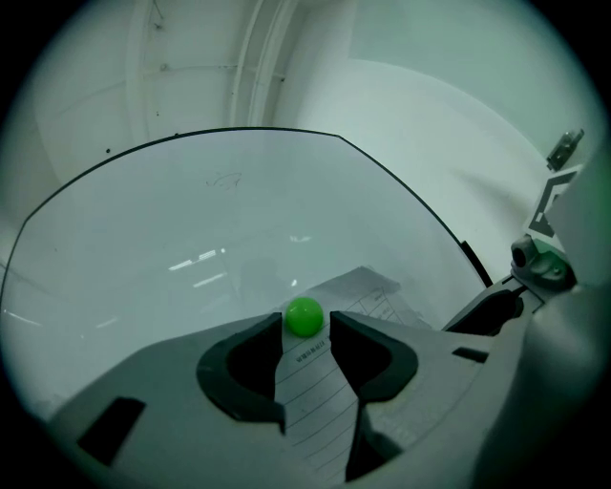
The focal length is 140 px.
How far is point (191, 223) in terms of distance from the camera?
5.16 inches

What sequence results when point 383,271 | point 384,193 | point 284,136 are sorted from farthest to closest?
1. point 284,136
2. point 384,193
3. point 383,271

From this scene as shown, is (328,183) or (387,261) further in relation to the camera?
(328,183)

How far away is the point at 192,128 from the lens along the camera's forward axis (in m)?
1.359

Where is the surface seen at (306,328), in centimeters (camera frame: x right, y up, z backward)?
(0.0, -6.5, -10.1)

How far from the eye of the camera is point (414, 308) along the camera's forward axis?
0.459 ft

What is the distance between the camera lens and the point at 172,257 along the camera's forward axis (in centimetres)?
10.6

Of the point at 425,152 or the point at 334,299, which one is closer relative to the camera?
the point at 334,299

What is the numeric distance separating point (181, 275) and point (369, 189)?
0.330 m

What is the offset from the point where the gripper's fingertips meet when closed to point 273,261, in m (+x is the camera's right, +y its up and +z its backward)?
(-0.039, 0.037, -0.023)

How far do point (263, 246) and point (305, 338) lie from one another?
91mm

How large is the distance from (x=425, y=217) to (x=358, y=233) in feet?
0.830

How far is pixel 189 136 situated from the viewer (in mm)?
252

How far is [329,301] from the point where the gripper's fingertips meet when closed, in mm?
19

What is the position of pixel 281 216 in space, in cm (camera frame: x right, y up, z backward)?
(-3.0, 3.2, -16.9)

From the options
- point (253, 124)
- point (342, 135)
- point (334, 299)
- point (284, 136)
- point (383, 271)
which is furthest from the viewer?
point (253, 124)

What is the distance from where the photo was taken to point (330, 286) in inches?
5.25

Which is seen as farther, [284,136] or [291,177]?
[284,136]

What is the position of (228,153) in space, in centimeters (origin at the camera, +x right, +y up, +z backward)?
(-14.8, 17.2, -22.9)

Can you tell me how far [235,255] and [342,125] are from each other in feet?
4.305

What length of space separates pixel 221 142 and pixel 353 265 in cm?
35.6

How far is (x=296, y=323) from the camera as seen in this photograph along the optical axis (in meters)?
0.101

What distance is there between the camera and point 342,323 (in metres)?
0.081

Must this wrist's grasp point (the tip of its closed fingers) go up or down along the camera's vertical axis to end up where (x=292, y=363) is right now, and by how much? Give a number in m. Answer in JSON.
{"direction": "down", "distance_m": 0.036}

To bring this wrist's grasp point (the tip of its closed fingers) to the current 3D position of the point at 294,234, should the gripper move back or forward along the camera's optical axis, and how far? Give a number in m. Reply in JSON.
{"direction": "forward", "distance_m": 0.048}

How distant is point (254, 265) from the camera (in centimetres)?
12.6

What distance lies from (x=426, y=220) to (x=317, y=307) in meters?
0.345
